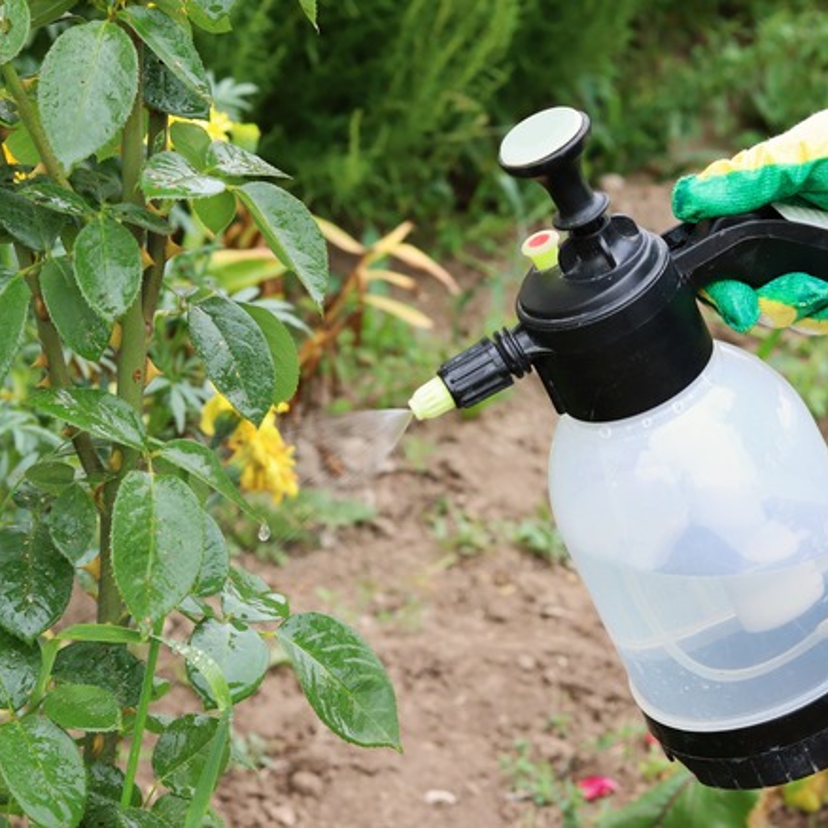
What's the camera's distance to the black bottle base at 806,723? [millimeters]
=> 1065
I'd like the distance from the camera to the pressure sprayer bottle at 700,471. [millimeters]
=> 1046
